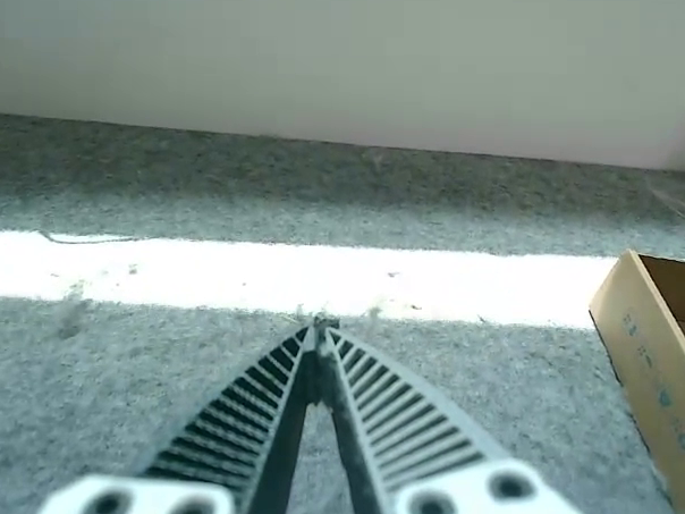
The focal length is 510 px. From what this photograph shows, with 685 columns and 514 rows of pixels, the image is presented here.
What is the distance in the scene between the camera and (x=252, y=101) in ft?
1.407

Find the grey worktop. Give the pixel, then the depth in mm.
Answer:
(123, 369), 248 mm

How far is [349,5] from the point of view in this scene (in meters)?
0.389

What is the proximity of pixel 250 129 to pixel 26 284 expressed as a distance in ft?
0.742

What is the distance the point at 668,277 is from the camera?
1.035ft

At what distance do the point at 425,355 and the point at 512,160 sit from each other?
278 millimetres

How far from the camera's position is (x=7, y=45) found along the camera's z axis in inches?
14.94

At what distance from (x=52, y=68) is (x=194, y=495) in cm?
41.7

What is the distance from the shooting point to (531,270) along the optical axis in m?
0.361

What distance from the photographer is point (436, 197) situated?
415mm

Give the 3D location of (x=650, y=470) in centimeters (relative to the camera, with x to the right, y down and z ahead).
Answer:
(15.2, 10.5, 25.0)

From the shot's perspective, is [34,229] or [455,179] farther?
[455,179]

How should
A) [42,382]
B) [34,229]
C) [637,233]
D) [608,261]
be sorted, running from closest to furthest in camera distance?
[42,382] < [34,229] < [608,261] < [637,233]

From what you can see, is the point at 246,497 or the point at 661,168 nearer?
the point at 246,497

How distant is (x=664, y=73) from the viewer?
0.456m

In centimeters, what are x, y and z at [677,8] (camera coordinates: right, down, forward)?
(27.8, -20.6, 41.8)

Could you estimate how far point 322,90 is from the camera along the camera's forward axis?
430mm
